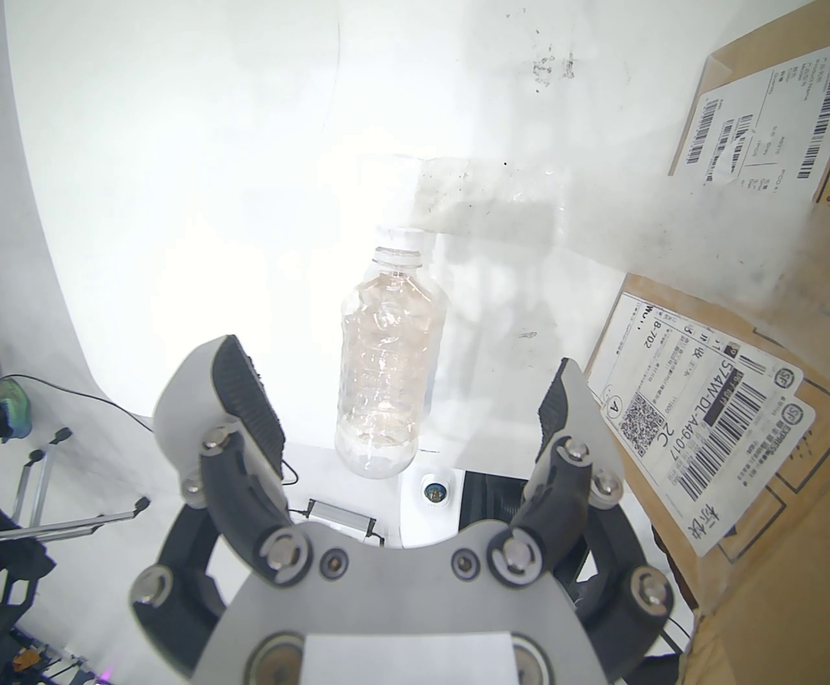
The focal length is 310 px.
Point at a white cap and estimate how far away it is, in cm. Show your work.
Pixel: (406, 239)
Opposite edges: (375, 236), (423, 240)
Size in pixels = sqrt((423 - 375)^2 + (240 - 236)^2) = 48 px
True size: about 2.8 cm
Distance = focal length * true size / size in pixels = 310 * 2.8 / 48 = 18.1 cm
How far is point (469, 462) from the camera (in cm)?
29.7
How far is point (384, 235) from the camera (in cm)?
18.1
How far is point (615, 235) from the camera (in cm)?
19.7
